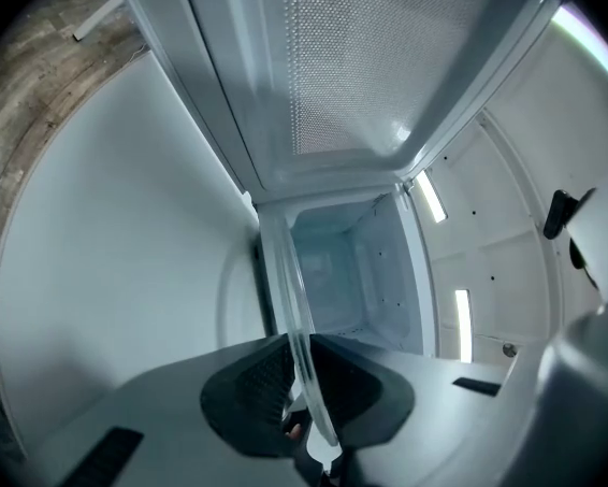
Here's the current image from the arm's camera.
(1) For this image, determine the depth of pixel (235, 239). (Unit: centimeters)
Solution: 17.3 cm
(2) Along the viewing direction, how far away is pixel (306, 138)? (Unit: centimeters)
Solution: 12.9 cm
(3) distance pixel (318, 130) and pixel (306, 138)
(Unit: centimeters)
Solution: 1.2 cm
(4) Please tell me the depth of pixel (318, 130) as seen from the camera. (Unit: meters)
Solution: 0.124 m
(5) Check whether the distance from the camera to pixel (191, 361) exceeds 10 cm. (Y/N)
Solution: N
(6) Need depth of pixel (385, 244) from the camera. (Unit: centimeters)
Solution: 29.3 cm
